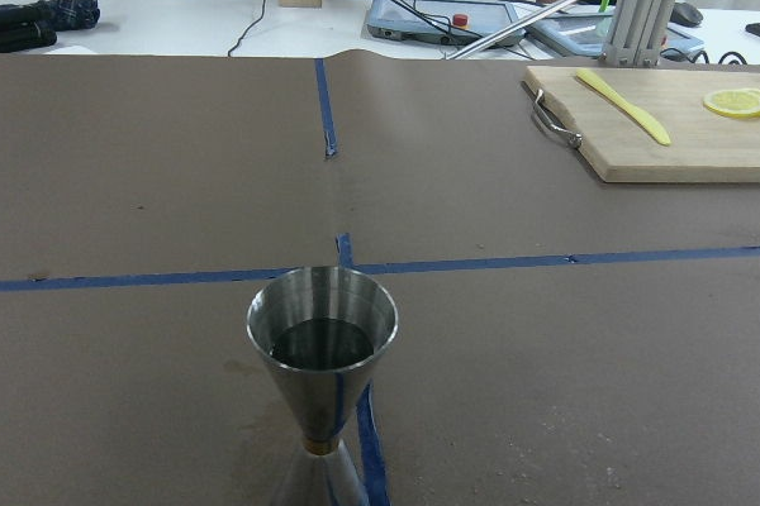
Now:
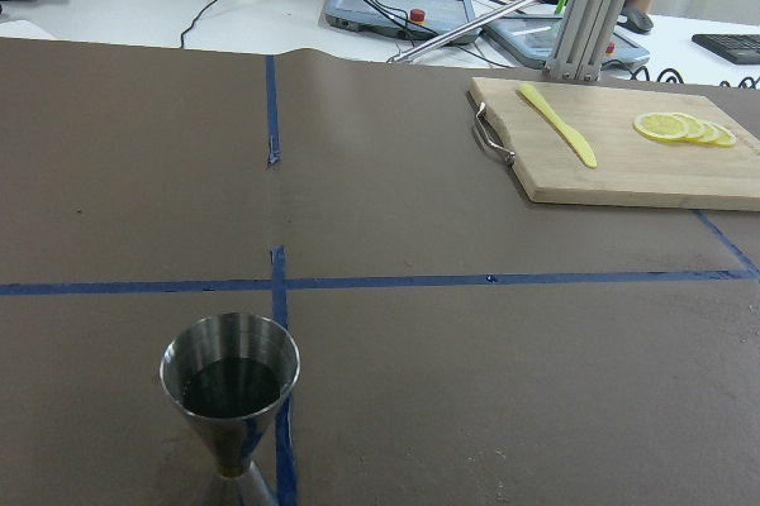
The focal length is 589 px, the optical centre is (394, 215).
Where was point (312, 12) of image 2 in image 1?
[353, 25]
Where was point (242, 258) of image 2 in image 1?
[308, 246]
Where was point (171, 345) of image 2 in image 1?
[259, 296]
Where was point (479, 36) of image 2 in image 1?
[523, 37]
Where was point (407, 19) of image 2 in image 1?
[450, 24]
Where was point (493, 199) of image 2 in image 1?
[562, 181]
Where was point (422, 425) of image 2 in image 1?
[515, 408]
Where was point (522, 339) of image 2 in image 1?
[613, 318]
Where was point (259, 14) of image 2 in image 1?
[302, 30]
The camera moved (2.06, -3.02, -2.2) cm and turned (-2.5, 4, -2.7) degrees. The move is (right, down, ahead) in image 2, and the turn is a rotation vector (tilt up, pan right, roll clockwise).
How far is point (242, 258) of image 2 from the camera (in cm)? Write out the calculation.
In image 1: (308, 246)
Lens distortion: small
With the camera's turn undone = (308, 246) rotated by (2.5, -4, 2.7) degrees = (265, 215)
Parallax in y = 215 - 258 = -43 px
Pixels from centre = 215 - 215 = 0 px
Depth = (focal length * move down - pixels from centre * move ahead) / parallax = (589 * (-3.02) - 0 * (-2.2)) / (-43) = (-1778.78 - 0) / (-43) = -1778.78 / (-43) = 41.4 cm
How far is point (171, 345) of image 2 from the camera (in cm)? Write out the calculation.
In image 1: (259, 296)
Lens distortion: small
With the camera's turn undone = (259, 296) rotated by (2.5, -4, 2.7) degrees = (213, 264)
Parallax in y = 264 - 345 = -81 px
Pixels from centre = 264 - 215 = 49 px
Depth = (focal length * move down - pixels from centre * move ahead) / parallax = (589 * (-3.02) - 49 * (-2.2)) / (-81) = (-1778.78 - (-107.8)) / (-81) = -1670.98 / (-81) = 20.6 cm
